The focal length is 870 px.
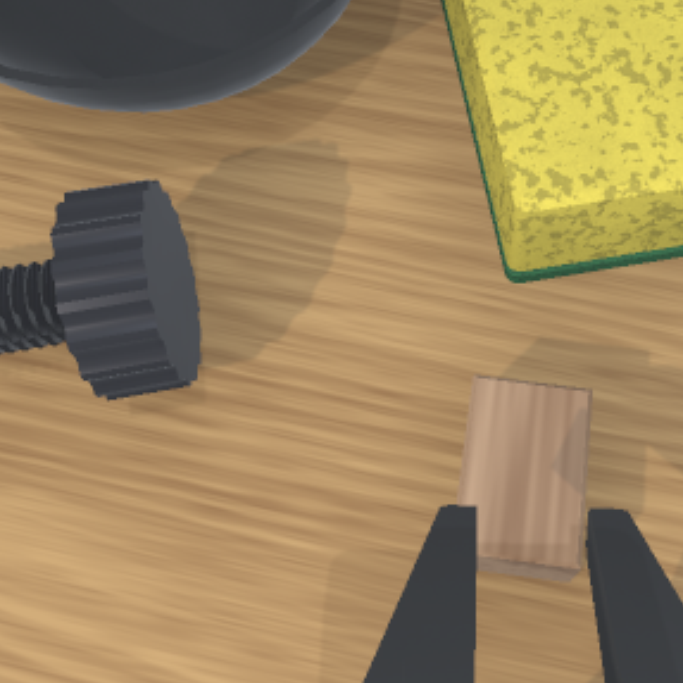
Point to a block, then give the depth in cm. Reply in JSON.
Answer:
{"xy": [527, 474], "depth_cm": 18.2}

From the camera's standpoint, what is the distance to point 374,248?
0.759 feet

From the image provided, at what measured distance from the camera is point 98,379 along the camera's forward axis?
0.20 metres

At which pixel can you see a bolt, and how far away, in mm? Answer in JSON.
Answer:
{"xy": [101, 305], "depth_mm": 184}

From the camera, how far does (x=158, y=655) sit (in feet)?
0.65

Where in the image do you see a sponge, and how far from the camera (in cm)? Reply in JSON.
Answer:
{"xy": [605, 74], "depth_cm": 19.8}

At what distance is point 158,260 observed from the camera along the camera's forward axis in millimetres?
195

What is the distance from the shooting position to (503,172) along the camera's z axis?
19.8 centimetres

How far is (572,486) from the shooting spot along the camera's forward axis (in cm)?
18.0

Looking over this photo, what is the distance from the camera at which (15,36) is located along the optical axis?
254 mm
